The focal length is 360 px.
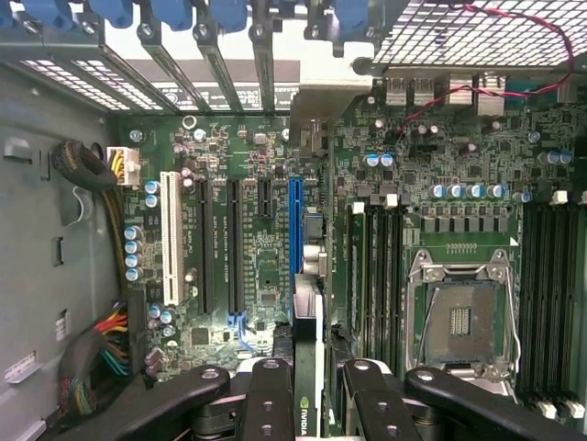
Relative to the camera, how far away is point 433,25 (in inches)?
6.18

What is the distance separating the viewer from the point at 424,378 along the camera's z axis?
0.313 feet

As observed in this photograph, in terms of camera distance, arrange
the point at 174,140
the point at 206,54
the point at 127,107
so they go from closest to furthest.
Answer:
the point at 206,54 < the point at 127,107 < the point at 174,140

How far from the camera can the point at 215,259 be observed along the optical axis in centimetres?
24.5

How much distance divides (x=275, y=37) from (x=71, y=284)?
165 mm

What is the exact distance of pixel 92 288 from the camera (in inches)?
8.40

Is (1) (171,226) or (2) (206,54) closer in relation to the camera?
(2) (206,54)

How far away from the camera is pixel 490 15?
5.32 inches

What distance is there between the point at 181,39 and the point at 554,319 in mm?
292

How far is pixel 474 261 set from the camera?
0.252 m

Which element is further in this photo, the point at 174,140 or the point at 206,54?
the point at 174,140

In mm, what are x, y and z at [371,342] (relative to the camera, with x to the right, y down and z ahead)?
(55, 82, 251)

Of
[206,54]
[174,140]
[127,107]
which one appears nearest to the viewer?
[206,54]

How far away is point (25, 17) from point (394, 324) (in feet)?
0.825

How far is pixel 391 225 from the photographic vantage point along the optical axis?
24.4 centimetres

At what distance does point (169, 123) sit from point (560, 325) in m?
0.307

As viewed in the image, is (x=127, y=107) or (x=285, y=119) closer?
(x=127, y=107)

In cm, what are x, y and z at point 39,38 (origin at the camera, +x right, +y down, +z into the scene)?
(-9.1, -6.7, 12.8)

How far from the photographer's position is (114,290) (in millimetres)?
237

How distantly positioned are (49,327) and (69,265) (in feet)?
0.109

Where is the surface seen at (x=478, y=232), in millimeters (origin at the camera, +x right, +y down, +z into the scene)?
(129, 6, 250)

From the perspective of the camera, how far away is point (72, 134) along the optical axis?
0.194 meters

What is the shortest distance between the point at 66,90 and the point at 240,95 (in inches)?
3.43
